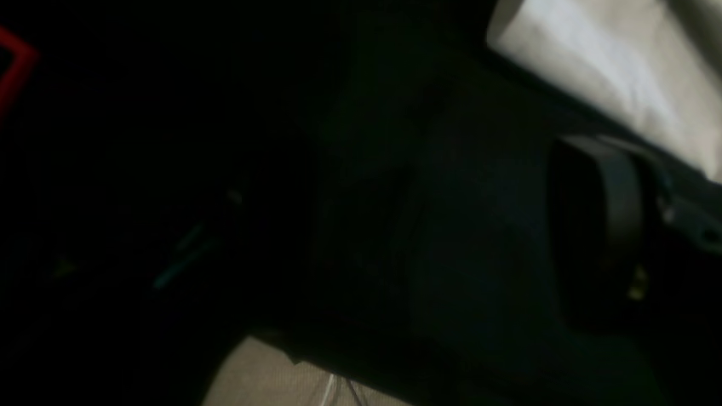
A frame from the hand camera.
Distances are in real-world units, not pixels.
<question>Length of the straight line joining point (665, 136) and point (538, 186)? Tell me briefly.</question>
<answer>~0.06 m</answer>
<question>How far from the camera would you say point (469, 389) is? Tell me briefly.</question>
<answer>About 0.18 m from the camera.</answer>
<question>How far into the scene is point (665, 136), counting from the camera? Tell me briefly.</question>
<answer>It's roughly 0.17 m from the lens.</answer>
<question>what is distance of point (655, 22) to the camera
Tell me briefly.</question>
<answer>0.16 m.</answer>
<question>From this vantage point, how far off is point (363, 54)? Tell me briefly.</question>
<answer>Roughly 0.18 m.</answer>
